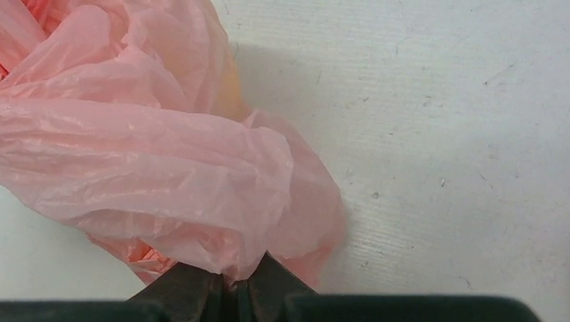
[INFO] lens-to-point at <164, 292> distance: 8.1 cm
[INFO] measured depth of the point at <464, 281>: 23.9 cm
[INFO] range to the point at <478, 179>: 25.5 cm
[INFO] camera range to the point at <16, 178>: 10.6 cm
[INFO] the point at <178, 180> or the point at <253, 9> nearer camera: The point at <178, 180>
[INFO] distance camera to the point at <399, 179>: 26.5 cm
